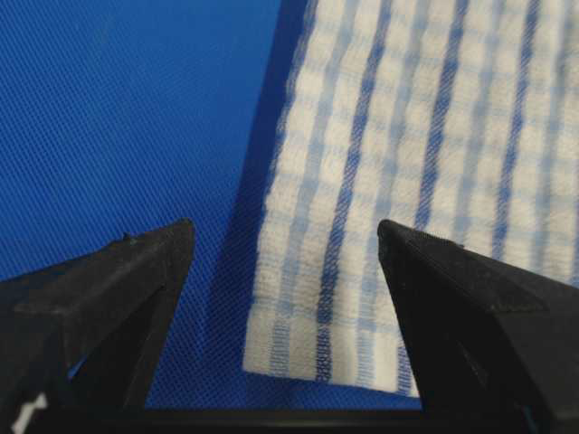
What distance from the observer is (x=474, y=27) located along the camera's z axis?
0.200 m

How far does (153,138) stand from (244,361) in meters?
0.075

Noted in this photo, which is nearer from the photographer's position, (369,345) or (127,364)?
(127,364)

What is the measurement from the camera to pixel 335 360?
177 mm

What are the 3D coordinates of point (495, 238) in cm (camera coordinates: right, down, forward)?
(7.2, 0.7, 19.1)

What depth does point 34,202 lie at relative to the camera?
17.6 centimetres

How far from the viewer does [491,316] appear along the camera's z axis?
3.59 inches

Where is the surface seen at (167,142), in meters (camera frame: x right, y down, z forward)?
(-0.036, -0.024, 0.183)

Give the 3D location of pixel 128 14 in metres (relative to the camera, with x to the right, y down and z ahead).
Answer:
(-0.050, -0.068, 0.190)

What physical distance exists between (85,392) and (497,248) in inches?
5.32

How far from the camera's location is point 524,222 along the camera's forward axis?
0.633ft

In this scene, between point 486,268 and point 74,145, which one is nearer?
point 486,268

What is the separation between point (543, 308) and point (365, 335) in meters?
0.090

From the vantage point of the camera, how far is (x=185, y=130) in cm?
18.4

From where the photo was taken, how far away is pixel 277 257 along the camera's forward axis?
0.585 feet

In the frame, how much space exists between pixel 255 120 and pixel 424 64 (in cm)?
6.2

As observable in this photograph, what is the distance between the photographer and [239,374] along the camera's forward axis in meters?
0.175

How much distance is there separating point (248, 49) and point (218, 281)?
78 mm

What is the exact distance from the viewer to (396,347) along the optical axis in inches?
7.12

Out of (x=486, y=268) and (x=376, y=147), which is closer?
(x=486, y=268)

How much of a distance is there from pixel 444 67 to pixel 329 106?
0.145 ft
